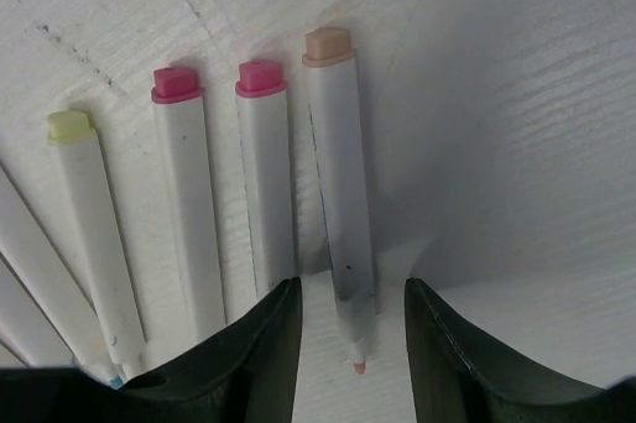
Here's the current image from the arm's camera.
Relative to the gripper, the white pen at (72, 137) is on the left.
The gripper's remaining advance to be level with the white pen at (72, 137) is 2cm.
